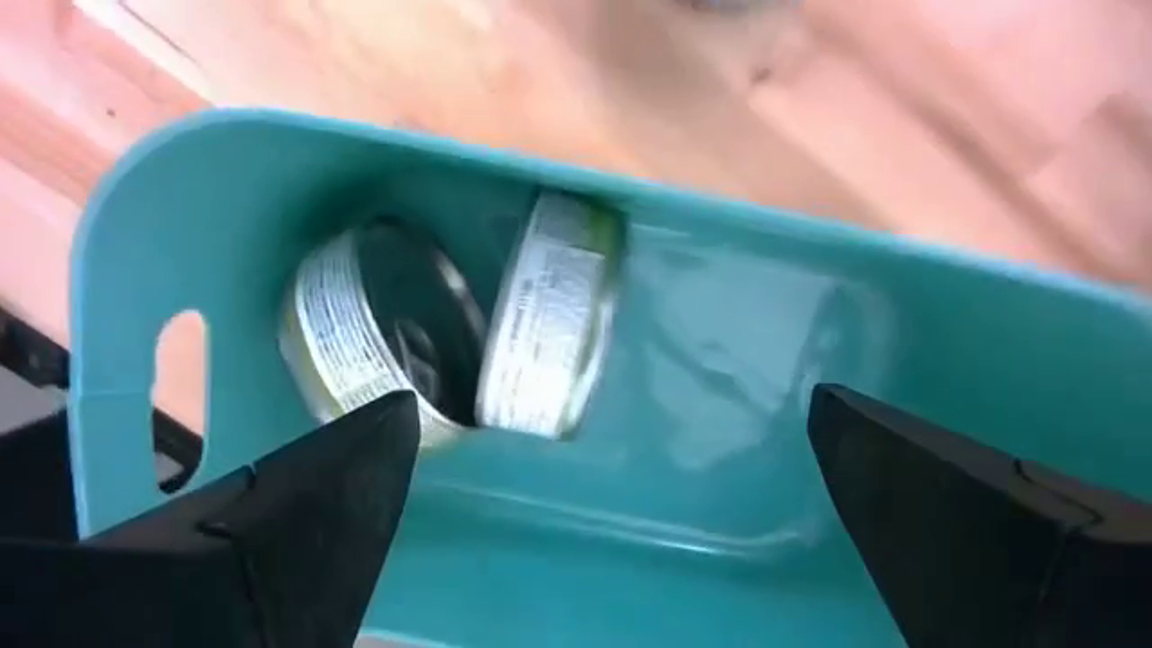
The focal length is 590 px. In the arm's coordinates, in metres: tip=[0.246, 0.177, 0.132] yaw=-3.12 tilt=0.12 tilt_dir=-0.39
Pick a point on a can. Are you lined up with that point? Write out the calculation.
Can: at (546, 350)
Going straight down, the gripper lands at: (633, 264)
Gap right in the picture ≈ -0.025 m
Gap up in the picture ≈ -0.011 m
Picture right, in the arm's axes = (cos(yaw), sin(yaw)) = (cos(-3.12), sin(-3.12)) = (-1.000, -0.022)
Picture up, in the arm's axes = (-sin(yaw), cos(yaw)) = (0.022, -1.000)
Move = gap right × picture right + gap up × picture up = -0.025 × (-1.000, -0.022) + (-0.011) × (0.022, -1.000) = (0.025, 0.012) m
New position = tip + move = (0.246, 0.177) + (0.025, 0.012) = (0.271, 0.189) m
Distance to move = √(0.025² + 0.012²) = 0.028 m
Lined up (within 0.02 m)? 0.028 ≥ 0.02, so no
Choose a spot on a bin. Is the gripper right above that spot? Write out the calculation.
Bin: at (645, 533)
Going straight down, the gripper lands at: (633, 264)
Gap right in the picture ≈ 0.010 m
Gap up in the picture ≈ -0.130 m
Picture right, in the arm's axes = (cos(yaw), sin(yaw)) = (cos(-3.12), sin(-3.12)) = (-1.000, -0.022)
Picture up, in the arm's axes = (-sin(yaw), cos(yaw)) = (0.022, -1.000)
Move = gap right × picture right + gap up × picture up = 0.010 × (-1.000, -0.022) + (-0.130) × (0.022, -1.000) = (-0.013, 0.130) m
New position = tip + move = (0.246, 0.177) + (-0.013, 0.130) = (0.233, 0.307) m
Distance to move = √((-0.013)² + 0.130²) = 0.131 m
Lined up (within 0.02 m)? 0.131 ≥ 0.02, so no
